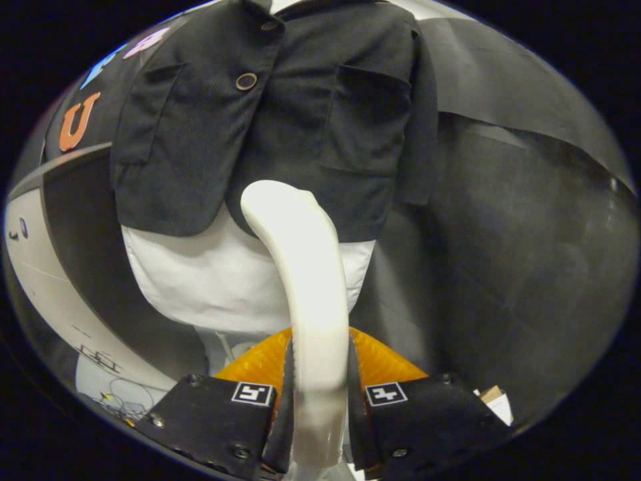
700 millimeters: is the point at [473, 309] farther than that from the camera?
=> no
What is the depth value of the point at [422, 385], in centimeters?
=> approx. 5.7 centimeters
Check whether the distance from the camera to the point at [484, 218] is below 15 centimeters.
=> no
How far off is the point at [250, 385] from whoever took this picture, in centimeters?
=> approx. 6.2 centimeters
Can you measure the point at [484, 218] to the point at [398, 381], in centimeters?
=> approx. 40.2 centimeters
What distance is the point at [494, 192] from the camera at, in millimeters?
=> approx. 304 millimeters
